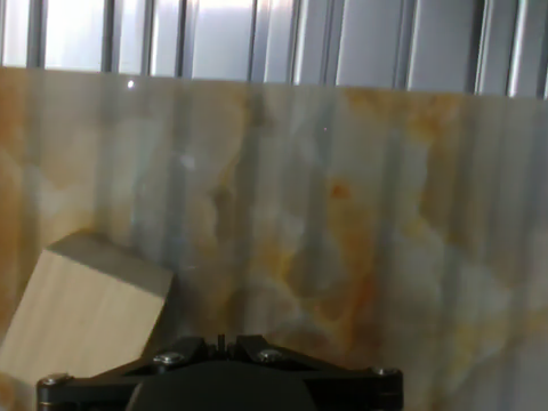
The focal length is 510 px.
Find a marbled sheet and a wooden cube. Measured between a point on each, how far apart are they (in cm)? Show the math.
Marbled sheet: pixel (361, 217), depth ≈ 29.1 cm
Wooden cube: pixel (93, 301), depth ≈ 23.5 cm
Gap in the image plane ≈ 14.1 cm
Depth gap = 29.1 − 23.5 = 5.6 cm
Straight-line distance = √(gap in the image plane² + depth gap²) = √(14.1² + 5.6²) = 15.2 cm
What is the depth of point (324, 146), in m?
0.287
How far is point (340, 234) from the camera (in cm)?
29.2
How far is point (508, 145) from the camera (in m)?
0.289
